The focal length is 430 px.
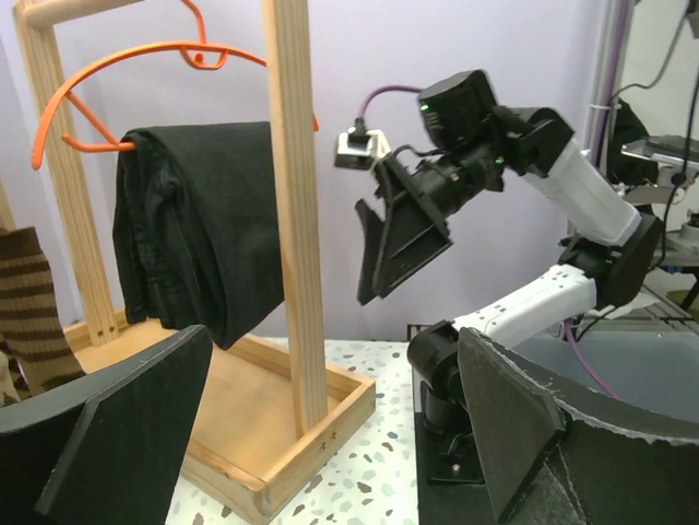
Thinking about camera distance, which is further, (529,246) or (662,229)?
(529,246)

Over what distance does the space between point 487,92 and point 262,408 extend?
518 millimetres

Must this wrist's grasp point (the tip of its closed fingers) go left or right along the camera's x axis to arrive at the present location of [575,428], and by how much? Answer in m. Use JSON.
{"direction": "right", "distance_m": 0.045}

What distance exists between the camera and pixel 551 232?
0.778m

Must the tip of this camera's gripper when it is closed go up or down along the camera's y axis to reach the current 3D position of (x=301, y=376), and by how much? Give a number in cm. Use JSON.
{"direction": "down", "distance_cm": 10.3}

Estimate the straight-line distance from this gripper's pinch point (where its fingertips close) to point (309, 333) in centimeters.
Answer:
34.6

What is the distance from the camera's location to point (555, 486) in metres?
0.078

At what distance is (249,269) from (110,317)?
51.7cm

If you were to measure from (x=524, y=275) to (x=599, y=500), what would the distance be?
0.801 metres

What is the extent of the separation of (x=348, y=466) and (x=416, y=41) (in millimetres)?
656

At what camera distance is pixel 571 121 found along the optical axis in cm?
71.2

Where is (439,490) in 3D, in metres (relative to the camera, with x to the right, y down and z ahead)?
(0.096, 0.261, 0.491)

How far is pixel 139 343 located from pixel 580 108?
90.1 cm

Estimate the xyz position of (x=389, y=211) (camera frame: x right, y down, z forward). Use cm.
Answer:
(2.9, -4.8, 38.0)

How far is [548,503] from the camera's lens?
0.265ft

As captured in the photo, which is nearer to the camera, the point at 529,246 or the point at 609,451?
the point at 609,451

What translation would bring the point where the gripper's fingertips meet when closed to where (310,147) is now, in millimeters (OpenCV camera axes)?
(-39, -145, 285)

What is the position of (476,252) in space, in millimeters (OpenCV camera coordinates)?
(228, -26, 810)

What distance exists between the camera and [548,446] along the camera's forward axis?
81mm

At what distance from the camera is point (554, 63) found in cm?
68.7

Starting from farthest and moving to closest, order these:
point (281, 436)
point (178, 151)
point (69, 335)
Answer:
point (69, 335)
point (281, 436)
point (178, 151)

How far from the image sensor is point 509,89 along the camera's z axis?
0.708m

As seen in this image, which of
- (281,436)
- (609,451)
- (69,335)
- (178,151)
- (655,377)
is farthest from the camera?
(69,335)

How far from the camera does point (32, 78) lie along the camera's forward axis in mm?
636

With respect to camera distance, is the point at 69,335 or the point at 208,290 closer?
the point at 208,290

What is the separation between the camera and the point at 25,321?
450mm

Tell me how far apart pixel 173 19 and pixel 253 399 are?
0.649 m
